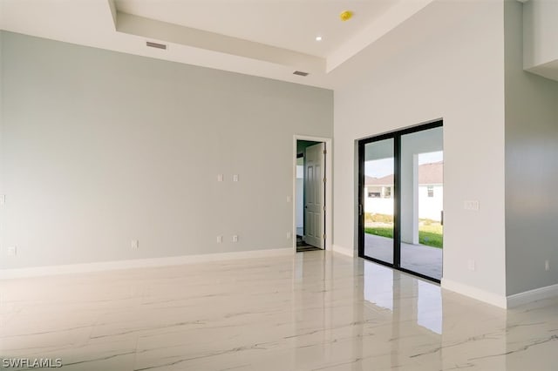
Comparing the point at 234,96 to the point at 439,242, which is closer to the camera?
the point at 439,242

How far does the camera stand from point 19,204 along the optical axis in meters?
4.16

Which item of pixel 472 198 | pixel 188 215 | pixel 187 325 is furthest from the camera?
pixel 188 215

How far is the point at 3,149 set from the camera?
4.09 m

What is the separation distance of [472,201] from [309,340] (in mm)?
2645

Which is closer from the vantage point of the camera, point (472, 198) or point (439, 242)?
point (472, 198)

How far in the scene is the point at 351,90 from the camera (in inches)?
229

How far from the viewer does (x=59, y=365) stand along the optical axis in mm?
2154

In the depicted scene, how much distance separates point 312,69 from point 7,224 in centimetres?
529

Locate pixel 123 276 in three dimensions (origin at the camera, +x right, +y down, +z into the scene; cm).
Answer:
(-233, 136, 431)

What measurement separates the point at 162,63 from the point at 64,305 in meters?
3.85

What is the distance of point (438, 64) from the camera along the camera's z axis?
4.01 meters

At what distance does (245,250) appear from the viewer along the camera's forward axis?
5.50m

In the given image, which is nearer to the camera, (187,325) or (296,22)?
(187,325)

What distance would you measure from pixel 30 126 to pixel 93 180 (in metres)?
1.11

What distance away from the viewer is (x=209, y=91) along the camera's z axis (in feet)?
17.2

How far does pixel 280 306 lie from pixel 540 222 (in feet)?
10.9

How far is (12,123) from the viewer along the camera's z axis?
413 centimetres

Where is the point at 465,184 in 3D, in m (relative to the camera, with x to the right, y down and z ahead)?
(2.37, -0.02, 3.67)

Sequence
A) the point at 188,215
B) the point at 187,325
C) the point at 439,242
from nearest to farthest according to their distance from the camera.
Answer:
the point at 187,325 < the point at 439,242 < the point at 188,215

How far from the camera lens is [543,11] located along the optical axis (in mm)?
3246

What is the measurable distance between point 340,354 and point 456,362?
868mm

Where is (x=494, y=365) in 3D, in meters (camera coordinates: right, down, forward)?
(1.62, 1.36, 2.17)
